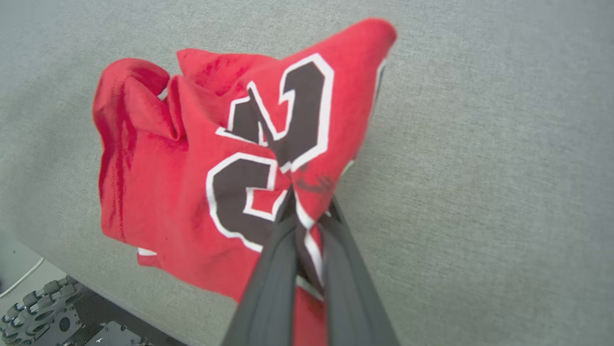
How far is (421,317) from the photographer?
0.539 feet

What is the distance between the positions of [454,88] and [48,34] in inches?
19.11

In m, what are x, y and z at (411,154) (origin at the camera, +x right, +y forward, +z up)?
(0.081, 0.186, 0.015)

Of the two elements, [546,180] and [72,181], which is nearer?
[546,180]

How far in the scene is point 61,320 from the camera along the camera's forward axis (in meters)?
0.388

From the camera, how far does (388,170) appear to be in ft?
0.608

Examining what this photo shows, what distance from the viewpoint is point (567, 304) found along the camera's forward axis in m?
0.152

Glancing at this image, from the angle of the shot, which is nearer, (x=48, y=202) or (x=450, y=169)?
(x=450, y=169)

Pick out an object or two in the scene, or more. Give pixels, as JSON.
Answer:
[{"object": "garment", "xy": [155, 159]}]

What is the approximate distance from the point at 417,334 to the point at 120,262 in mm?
250

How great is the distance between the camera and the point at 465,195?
0.175m

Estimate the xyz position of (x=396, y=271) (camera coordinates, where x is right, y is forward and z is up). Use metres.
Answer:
(0.064, 0.172, -0.070)

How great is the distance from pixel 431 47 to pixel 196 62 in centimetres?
20.0

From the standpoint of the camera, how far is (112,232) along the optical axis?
0.181m

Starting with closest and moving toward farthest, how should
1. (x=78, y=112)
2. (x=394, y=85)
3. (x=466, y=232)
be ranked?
1. (x=466, y=232)
2. (x=394, y=85)
3. (x=78, y=112)

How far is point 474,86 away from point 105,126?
0.934 feet

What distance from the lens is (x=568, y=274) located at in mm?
155

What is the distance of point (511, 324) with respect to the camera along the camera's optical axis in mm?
155
